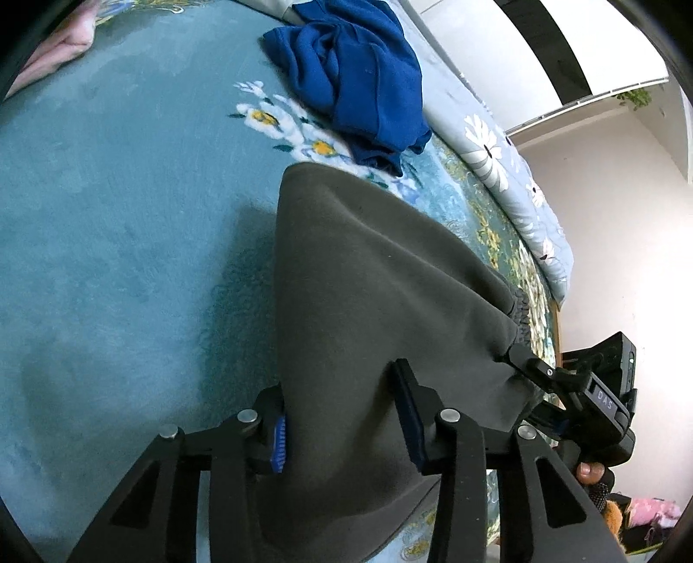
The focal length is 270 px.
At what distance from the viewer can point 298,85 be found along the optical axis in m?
0.21

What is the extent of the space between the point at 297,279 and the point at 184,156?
132mm

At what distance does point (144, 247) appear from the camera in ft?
0.40

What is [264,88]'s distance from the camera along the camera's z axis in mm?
202

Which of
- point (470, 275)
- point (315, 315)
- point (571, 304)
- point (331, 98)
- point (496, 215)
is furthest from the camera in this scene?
point (571, 304)

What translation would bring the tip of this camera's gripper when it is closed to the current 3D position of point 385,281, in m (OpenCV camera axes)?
(0.021, -0.043, 0.007)

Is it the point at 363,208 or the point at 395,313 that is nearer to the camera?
the point at 395,313

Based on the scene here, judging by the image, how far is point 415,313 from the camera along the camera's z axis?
143 millimetres

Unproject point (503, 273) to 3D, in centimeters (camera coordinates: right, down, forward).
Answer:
(31.0, -4.6, 45.6)

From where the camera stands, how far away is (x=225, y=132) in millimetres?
169

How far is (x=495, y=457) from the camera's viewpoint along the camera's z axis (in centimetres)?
6.3

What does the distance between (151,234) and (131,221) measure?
17mm

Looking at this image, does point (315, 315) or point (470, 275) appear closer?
point (315, 315)

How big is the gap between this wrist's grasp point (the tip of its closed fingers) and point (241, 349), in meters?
0.06

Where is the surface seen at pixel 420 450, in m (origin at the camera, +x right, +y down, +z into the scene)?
(0.023, 0.047, 0.069)

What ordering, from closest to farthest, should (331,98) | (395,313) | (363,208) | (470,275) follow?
(395,313) < (363,208) < (470,275) < (331,98)

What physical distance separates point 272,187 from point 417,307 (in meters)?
0.14

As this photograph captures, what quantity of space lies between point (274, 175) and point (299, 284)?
0.12 meters

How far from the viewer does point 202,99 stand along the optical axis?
157 millimetres

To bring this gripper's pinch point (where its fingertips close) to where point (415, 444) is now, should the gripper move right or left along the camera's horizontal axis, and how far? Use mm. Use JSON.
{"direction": "right", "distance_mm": 23}

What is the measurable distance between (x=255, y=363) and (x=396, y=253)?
10.5 cm

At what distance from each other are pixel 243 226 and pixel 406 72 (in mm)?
301

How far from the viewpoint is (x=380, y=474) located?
102mm

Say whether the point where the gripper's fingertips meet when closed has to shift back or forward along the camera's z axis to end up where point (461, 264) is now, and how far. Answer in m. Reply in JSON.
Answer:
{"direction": "forward", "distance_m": 0.055}

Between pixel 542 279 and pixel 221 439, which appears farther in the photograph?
pixel 542 279

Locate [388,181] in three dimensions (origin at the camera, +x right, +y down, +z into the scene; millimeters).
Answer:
(48, -130, 279)

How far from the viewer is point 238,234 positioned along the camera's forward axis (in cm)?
16.2
